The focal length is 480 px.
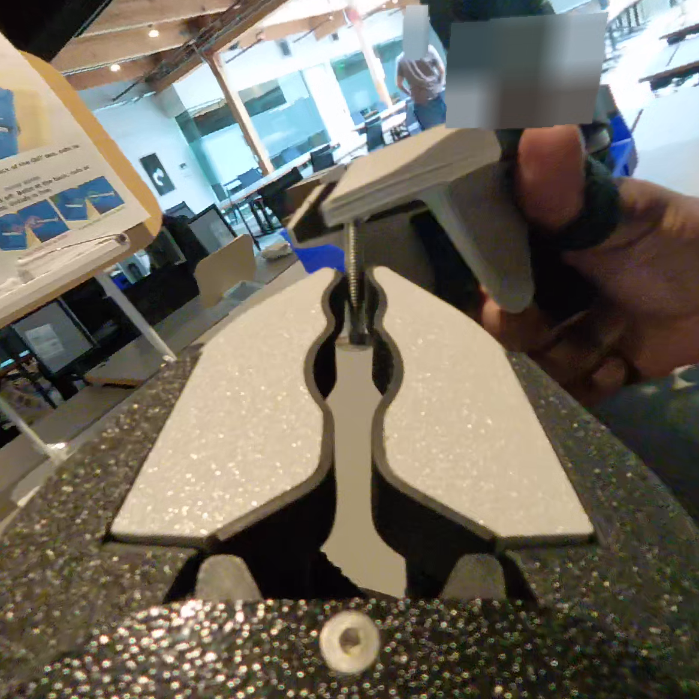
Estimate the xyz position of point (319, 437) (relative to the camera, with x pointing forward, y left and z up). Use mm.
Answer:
(79, 5, -14)

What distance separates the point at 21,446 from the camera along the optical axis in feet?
6.488

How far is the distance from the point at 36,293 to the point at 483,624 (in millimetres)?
501

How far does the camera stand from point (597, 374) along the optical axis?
0.649ft

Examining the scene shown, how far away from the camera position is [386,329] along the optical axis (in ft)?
0.338

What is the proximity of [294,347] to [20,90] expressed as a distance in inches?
21.71

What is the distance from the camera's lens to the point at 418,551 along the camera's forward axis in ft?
0.243

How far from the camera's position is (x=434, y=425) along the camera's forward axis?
8.2 cm

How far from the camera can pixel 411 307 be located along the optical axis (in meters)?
0.109

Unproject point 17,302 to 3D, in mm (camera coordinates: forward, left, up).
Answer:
(435, 296, 44)

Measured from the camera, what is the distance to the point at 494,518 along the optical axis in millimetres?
68

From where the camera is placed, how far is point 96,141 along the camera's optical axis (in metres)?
0.511

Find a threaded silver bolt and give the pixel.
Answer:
[356,270]
